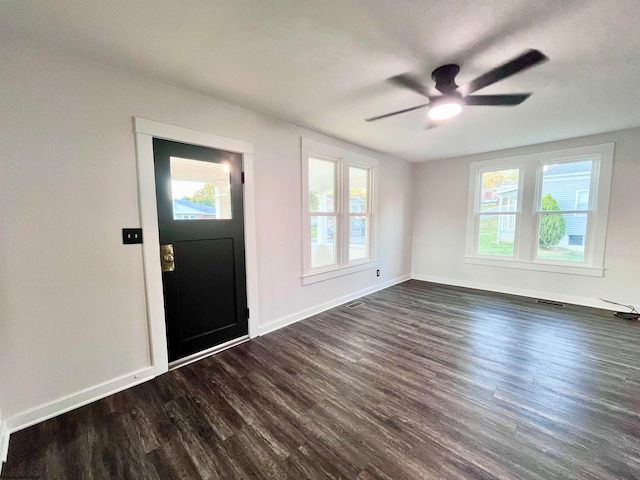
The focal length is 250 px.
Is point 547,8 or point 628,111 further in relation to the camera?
point 628,111

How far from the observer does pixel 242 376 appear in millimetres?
2158

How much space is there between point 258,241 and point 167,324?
1.14 m

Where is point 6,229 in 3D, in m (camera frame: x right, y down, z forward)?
(-1.92, -0.06, 1.55)

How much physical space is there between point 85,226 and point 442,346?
10.7 feet

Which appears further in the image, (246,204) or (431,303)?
(431,303)

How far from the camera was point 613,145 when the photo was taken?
348 centimetres

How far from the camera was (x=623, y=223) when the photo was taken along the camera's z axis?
3.49 m

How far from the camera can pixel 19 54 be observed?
5.12ft

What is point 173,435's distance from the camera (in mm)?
1572

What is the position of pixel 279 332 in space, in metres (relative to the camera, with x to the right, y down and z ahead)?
(-0.48, 1.09, 2.98)

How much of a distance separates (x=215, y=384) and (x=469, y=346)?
245cm

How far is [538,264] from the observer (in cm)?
416

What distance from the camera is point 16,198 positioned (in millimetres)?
1575

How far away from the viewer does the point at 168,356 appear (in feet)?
7.41

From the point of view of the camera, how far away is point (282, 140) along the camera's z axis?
2977mm

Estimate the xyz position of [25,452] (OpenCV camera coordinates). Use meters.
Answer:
(-1.68, 1.21, 1.44)

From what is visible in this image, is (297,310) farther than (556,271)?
No

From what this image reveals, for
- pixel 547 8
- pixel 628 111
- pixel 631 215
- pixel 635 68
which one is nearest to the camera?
pixel 547 8

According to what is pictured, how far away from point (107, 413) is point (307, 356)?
1.53m

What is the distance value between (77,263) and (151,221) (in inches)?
21.3

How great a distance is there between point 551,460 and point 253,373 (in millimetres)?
2014

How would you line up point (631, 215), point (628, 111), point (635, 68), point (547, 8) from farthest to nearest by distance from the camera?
point (631, 215)
point (628, 111)
point (635, 68)
point (547, 8)
